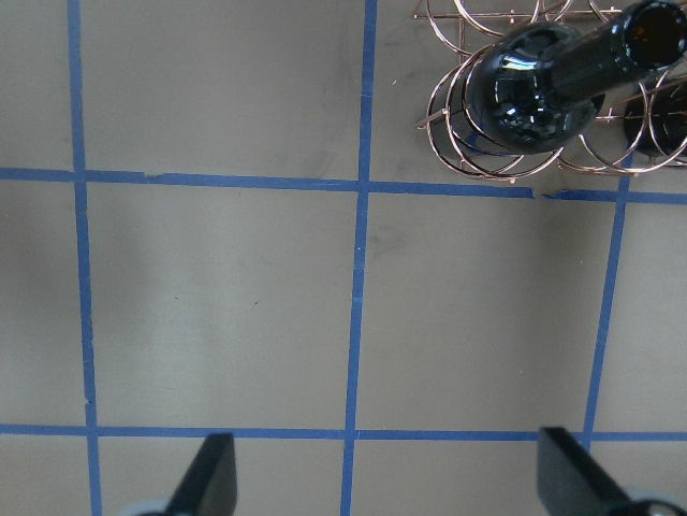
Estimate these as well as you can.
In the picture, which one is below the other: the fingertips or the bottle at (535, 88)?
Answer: The fingertips appear below the bottle at (535, 88) in the picture.
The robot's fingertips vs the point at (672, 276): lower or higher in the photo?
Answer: The robot's fingertips are lower in the photo.
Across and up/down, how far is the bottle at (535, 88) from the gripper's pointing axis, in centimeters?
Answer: Move 8.5 centimeters right and 13.7 centimeters up.
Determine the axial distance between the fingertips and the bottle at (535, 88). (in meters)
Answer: About 0.108 meters.
